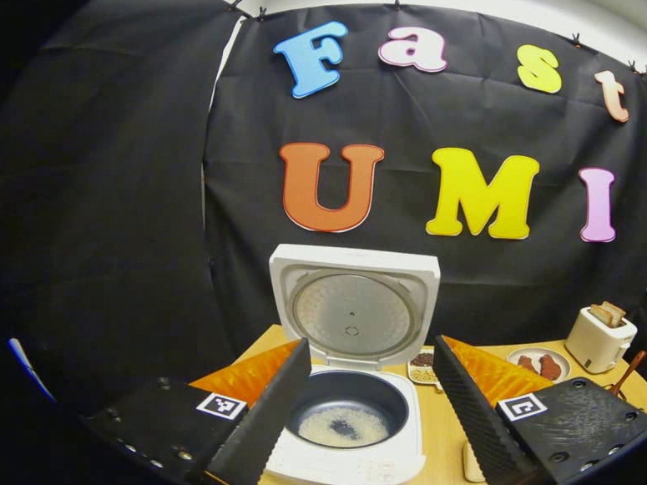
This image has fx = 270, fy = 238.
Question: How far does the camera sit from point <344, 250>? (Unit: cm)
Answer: 34.6 cm.

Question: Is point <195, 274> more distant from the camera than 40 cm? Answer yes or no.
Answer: Yes.

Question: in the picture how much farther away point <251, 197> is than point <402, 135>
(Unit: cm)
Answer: 11.2 cm.

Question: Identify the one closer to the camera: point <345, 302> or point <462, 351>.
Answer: Point <462, 351>.

